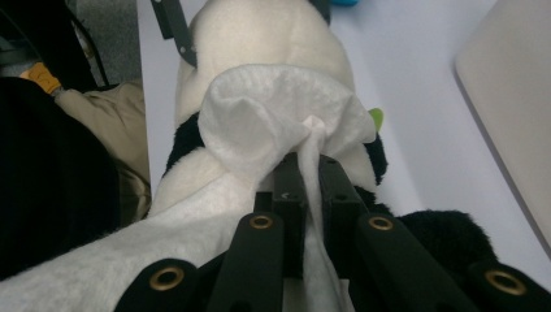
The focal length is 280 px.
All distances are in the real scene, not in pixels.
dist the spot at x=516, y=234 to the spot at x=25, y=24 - 0.647 m
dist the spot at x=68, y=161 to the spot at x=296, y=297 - 0.316 m
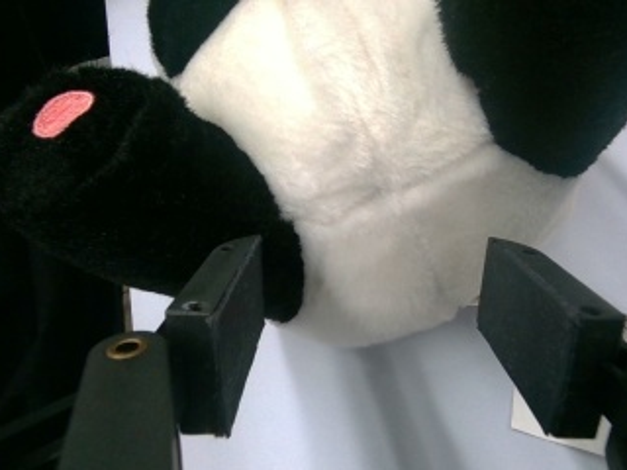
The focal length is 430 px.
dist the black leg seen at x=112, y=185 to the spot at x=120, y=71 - 0.029 m
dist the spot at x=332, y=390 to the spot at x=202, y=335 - 0.107 m
